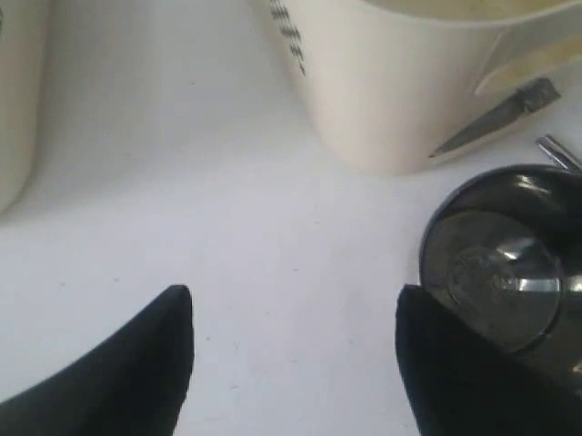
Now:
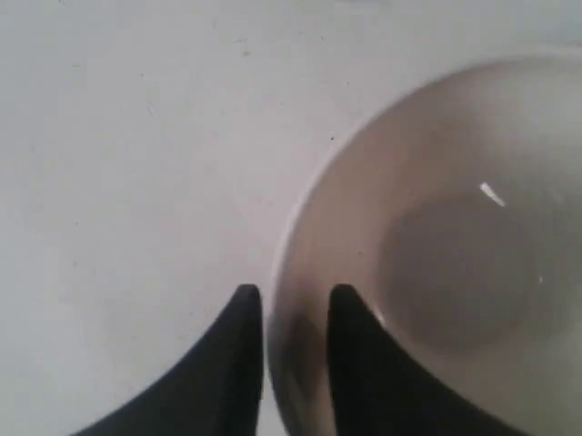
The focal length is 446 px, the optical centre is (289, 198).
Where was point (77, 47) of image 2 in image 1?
[303, 399]
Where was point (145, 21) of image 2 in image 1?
[347, 386]
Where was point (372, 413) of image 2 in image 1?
on the gripper
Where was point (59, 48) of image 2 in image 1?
[292, 398]
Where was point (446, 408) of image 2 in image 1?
on the gripper
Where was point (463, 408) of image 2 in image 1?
on the gripper
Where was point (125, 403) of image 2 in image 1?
on the gripper
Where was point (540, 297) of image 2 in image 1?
out of view
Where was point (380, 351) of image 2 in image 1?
on the gripper
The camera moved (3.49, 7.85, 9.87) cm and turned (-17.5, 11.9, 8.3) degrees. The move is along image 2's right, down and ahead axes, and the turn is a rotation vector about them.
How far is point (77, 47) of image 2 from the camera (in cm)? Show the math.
In image 1: (303, 399)
Lens distortion: small
With the camera's turn undone = (303, 399) rotated by (17.5, -11.9, -8.3) degrees = (229, 255)
Disparity in y = 255 - 47 = 208 px
Pixels from centre = 255 - 198 = 57 px
Depth = (focal length * move down - pixels from centre * move ahead) / disparity = (446 * 7.85 - 57 * 9.87) / 208 = (3501.1 - 562.59) / 208 = 2938.51 / 208 = 14.1 cm
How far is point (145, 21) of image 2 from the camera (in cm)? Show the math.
In image 1: (347, 386)
Lens distortion: small
With the camera's turn undone = (347, 386) rotated by (17.5, -11.9, -8.3) degrees = (268, 236)
Disparity in y = 236 - 21 = 215 px
Pixels from centre = 236 - 198 = 38 px
Depth = (focal length * move down - pixels from centre * move ahead) / disparity = (446 * 7.85 - 38 * 9.87) / 215 = (3501.1 - 375.06) / 215 = 3126.04 / 215 = 14.5 cm
